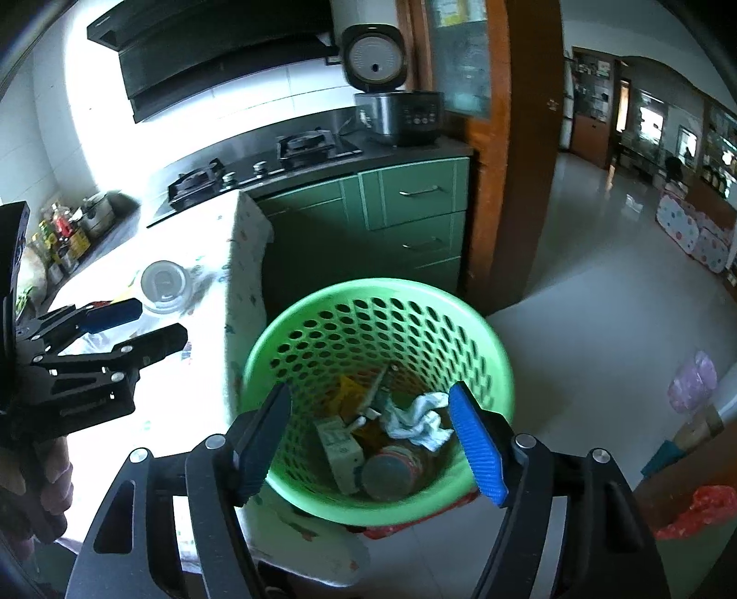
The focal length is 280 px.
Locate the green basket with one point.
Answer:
(498, 364)

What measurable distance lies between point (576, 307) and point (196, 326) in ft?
5.265

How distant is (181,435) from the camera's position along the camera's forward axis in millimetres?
210

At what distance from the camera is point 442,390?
394 millimetres

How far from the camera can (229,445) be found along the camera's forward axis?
2.84 inches

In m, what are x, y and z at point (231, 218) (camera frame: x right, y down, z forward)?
(-0.286, -0.201, 0.525)

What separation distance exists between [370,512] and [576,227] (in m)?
2.426

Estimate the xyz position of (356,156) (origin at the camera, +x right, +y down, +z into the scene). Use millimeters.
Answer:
(-31, -473, 764)

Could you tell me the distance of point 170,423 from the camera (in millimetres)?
218

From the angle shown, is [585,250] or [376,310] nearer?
[376,310]

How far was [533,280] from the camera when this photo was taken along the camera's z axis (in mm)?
1375

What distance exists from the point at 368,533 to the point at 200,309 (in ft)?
2.493

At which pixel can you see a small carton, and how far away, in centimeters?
(339, 445), 31.8 centimeters

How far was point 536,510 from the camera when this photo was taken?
4.6 cm

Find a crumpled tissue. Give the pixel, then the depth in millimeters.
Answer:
[419, 422], 353 millimeters

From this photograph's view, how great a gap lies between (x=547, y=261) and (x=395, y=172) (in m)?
1.242

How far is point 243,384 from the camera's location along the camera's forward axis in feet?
0.865

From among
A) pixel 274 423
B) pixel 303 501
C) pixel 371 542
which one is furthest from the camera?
pixel 371 542

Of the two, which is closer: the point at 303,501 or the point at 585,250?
the point at 303,501

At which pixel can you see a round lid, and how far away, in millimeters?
[392, 470], 264 millimeters

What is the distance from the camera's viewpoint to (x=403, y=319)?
365 mm
